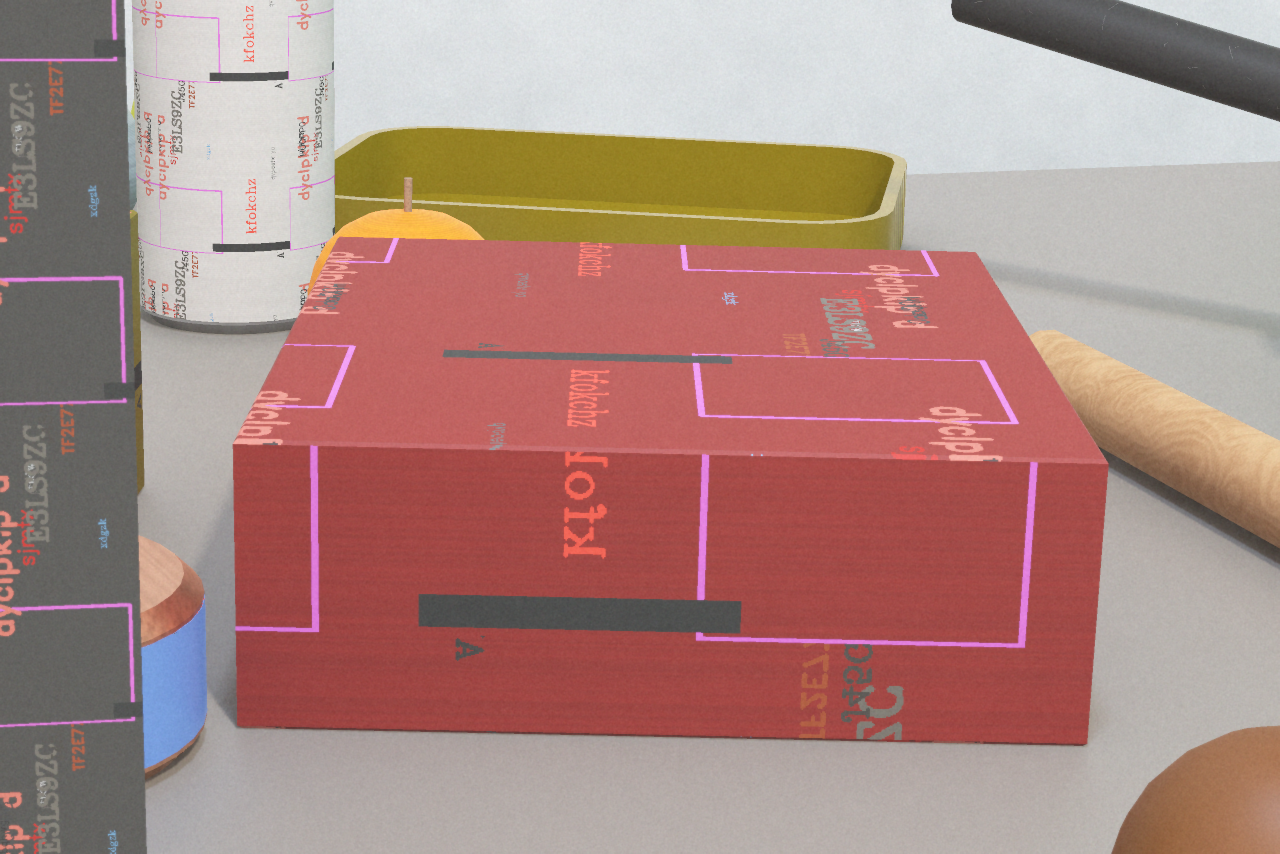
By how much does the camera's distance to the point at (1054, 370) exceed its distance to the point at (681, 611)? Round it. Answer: 24 cm
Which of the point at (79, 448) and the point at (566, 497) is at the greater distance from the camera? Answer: The point at (566, 497)
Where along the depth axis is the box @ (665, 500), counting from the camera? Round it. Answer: 54 cm
